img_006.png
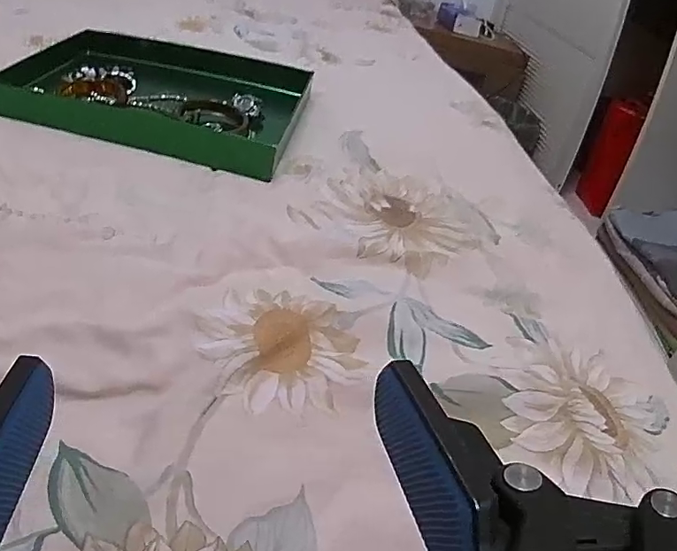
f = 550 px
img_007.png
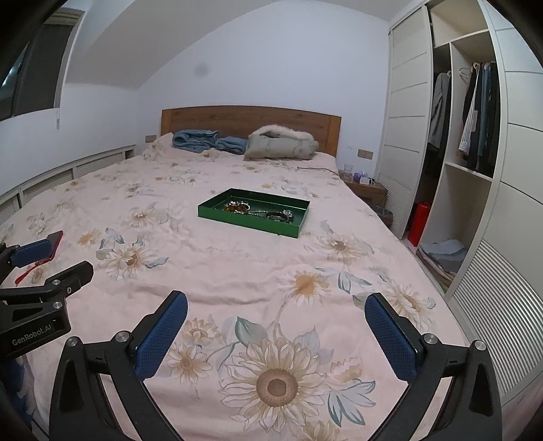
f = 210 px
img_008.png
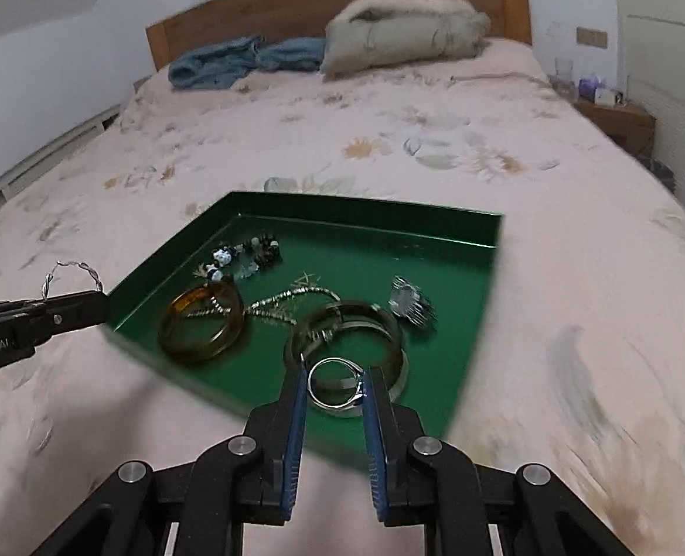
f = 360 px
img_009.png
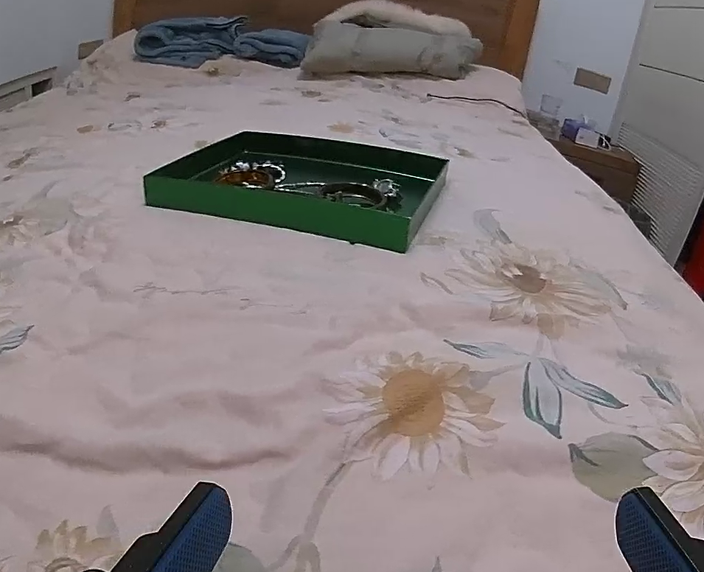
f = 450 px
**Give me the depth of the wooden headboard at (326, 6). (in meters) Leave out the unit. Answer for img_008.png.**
1.247

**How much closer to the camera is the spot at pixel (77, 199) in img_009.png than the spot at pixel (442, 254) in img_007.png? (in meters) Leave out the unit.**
0.645

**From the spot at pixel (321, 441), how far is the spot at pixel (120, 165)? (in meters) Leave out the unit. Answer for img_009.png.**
0.551

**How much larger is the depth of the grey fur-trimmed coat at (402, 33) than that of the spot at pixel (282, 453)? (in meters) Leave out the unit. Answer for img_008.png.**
0.833

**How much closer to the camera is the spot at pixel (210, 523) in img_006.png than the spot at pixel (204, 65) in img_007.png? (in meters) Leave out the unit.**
1.365

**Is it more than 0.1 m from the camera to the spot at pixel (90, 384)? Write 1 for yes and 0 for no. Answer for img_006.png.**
1

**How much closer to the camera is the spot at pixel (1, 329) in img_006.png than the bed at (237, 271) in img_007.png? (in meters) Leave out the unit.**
0.128

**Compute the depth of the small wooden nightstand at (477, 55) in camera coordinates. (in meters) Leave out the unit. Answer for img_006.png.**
1.642

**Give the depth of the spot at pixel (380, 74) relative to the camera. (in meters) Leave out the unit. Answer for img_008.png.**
0.976

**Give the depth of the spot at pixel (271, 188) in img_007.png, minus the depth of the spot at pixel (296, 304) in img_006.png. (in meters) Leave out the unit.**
0.581

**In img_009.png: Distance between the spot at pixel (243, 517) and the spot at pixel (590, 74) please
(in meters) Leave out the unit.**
2.119

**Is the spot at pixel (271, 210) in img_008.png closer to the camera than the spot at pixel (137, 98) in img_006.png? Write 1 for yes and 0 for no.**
1

